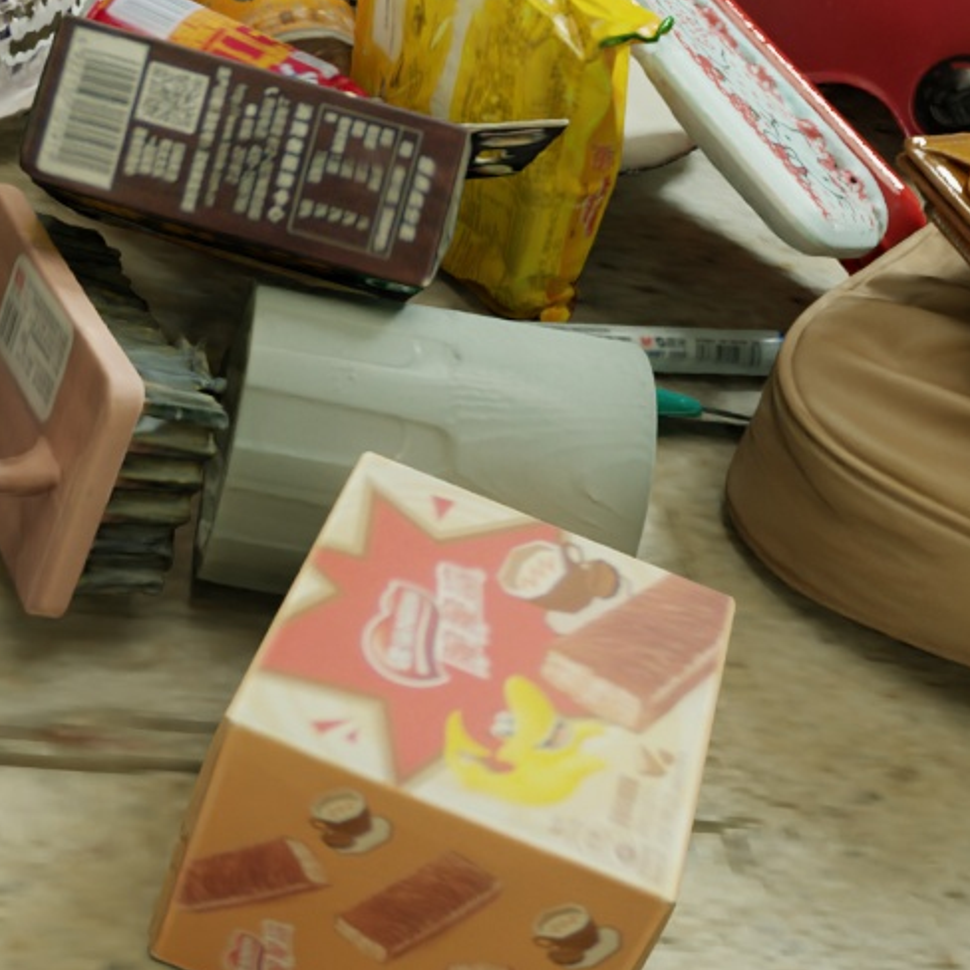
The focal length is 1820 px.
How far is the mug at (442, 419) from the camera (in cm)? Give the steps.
Opposite edges: (212, 466), (655, 466)
Actual size ~ 11.9 cm
Size in pixels = 655 - 212 = 443 px
Depth = focal length * actual size / size in pixels = 1820 * 11.9 / 443 = 48.9 cm
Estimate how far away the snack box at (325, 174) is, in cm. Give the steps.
Opposite edges: (48, 53), (533, 161)
Actual size ~ 13.4 cm
Size in pixels = sqrt((533 - 48)**2 + (161 - 53)**2) = 497 px
Depth = focal length * actual size / size in pixels = 1820 * 13.4 / 497 = 49.1 cm
